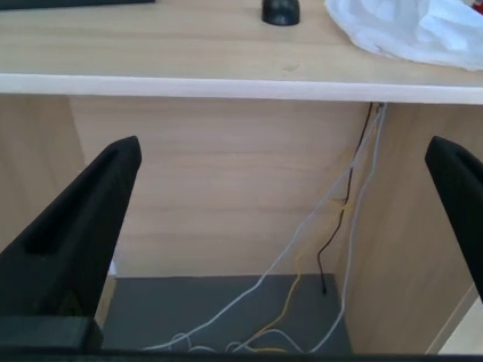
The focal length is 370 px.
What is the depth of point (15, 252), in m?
0.079
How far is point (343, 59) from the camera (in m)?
0.394
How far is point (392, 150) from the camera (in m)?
0.844
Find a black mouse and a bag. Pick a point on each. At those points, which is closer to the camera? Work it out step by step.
Black mouse: pixel (280, 2), depth ~ 47.5 cm
Bag: pixel (404, 19), depth ~ 36.8 cm
Depths: 36.8 < 47.5
Closer to the camera: bag
